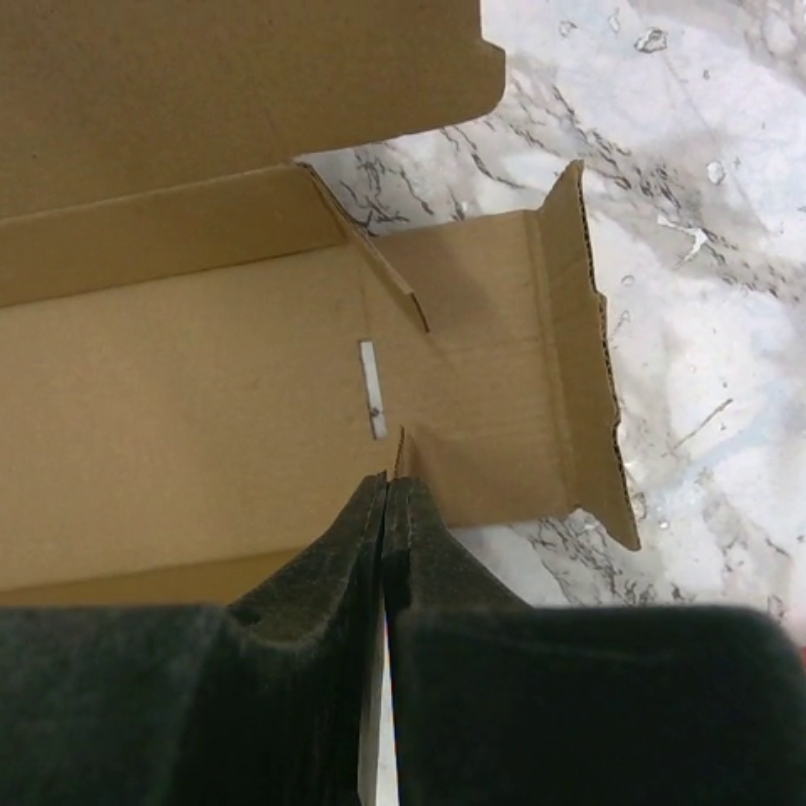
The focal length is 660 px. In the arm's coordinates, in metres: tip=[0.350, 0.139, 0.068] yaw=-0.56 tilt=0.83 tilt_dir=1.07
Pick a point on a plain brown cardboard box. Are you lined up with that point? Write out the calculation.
Plain brown cardboard box: at (133, 301)
Where the gripper would land if lowered vertically: (406, 458)
Error right in the image ≈ -0.083 m
Error up in the image ≈ 0.048 m
Image right, in the arm's axes = (cos(yaw), sin(yaw)) = (cos(-0.56), sin(-0.56)) = (0.847, -0.531)
Image up, in the arm's axes = (-sin(yaw), cos(yaw)) = (0.531, 0.847)
Move = error right * image right + error up * image up = -0.083 * (0.847, -0.531) + 0.048 * (0.531, 0.847) = (-0.045, 0.085) m
Goal = tip + move = (0.350, 0.139) + (-0.045, 0.085) = (0.305, 0.224) m
Distance to move = sqrt((-0.045)^2 + 0.085^2) = 0.096 m
Lined up (within 0.02 m)? 0.096 >= 0.02, so no
